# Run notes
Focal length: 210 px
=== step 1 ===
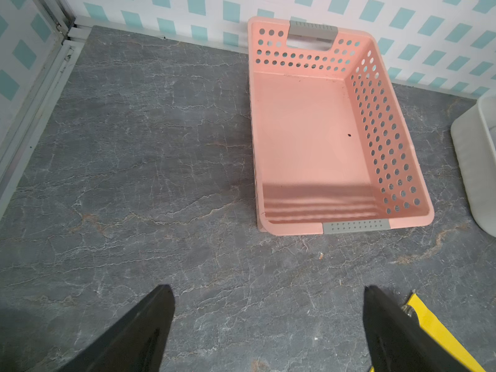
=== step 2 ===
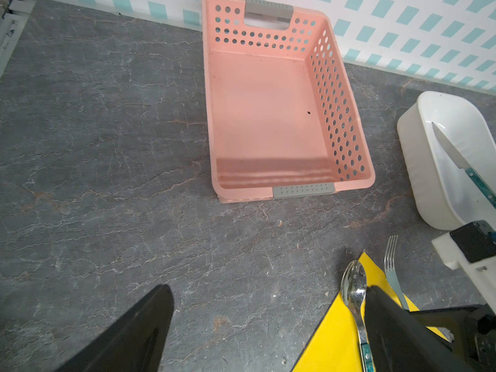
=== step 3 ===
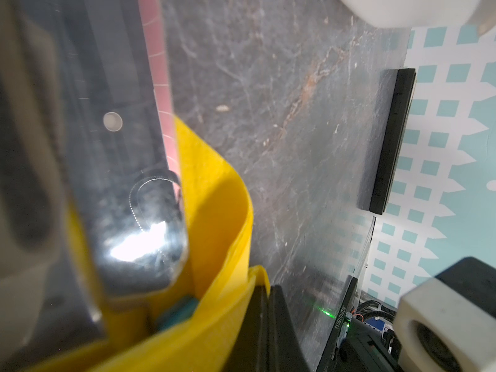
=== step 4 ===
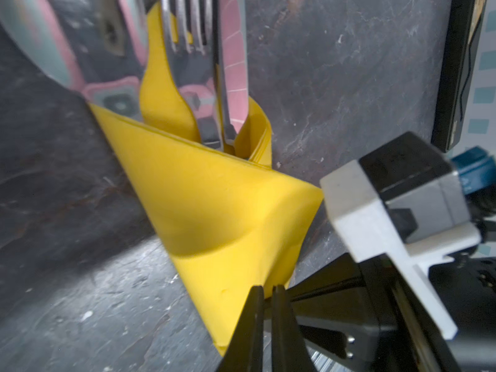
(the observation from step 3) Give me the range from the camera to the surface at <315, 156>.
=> 11.9 cm
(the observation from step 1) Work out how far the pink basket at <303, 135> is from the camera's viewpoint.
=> 33.8 cm
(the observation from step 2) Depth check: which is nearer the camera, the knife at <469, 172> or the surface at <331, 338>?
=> The surface at <331, 338>
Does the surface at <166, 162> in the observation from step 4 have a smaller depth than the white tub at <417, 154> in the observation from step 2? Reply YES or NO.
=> YES
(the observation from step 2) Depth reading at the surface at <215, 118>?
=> 33.9 cm
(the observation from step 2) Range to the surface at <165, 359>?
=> 24.6 cm
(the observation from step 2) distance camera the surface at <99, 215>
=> 27.9 cm
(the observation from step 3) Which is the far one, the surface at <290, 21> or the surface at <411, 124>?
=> The surface at <411, 124>
